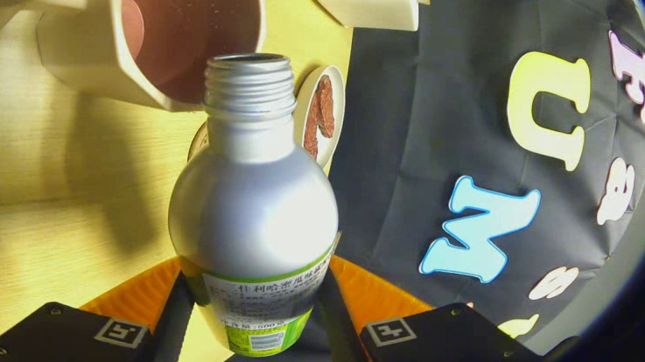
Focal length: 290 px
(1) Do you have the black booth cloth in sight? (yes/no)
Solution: Yes
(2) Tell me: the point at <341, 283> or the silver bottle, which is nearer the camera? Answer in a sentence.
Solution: Pretty sure it's the silver bottle.
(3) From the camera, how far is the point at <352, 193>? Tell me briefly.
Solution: 31.2 inches from the camera.
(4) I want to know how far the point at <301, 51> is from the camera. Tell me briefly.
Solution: Maybe 15.4 inches.
